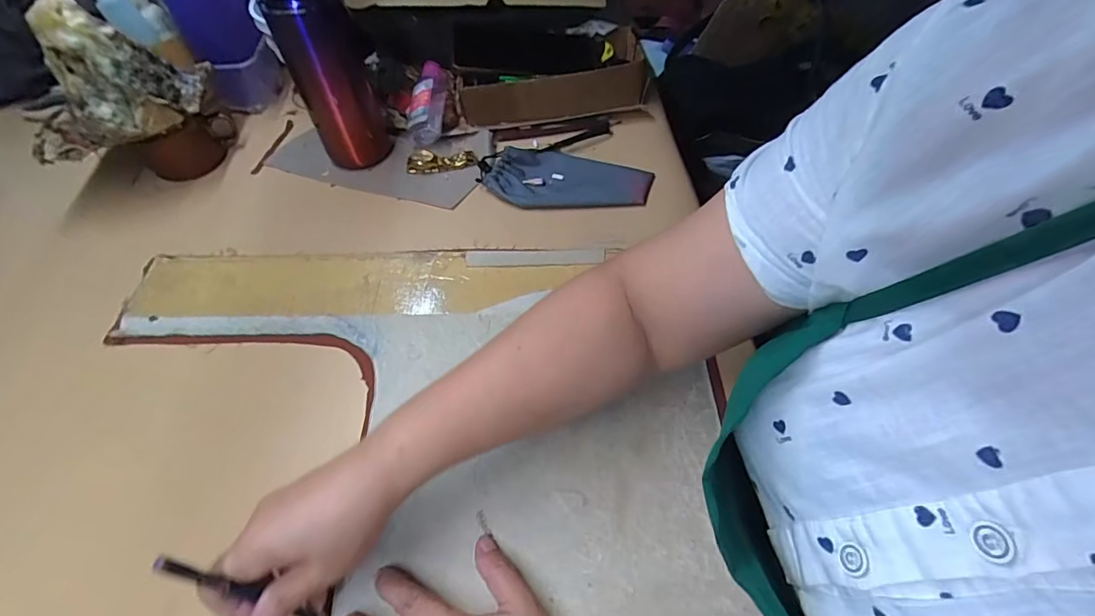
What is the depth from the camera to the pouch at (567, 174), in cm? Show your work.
Edges: (480, 172), (652, 185)
Real size across the line of sight ~ 19.0 cm
Apparent size = sqrt((652 - 480)**2 + (185 - 172)**2) = 172 px
Focal length ~ 480 px
Depth = focal length * real size / apparent size = 480 * 19.0 / 172 = 53.0 cm
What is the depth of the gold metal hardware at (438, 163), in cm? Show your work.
Edges: (407, 161), (478, 161)
Real size across the line of sight ~ 8.2 cm
Apparent size = 478 - 407 = 71 px
Depth = focal length * real size / apparent size = 480 * 8.2 / 71 = 55.4 cm
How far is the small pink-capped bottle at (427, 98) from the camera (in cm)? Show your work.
Edges: (432, 61), (421, 147)
Real size across the line of sight ~ 10.5 cm
Apparent size = sqrt((432 - 421)**2 + (147 - 61)**2) = 87 px
Depth = focal length * real size / apparent size = 480 * 10.5 / 87 = 57.9 cm
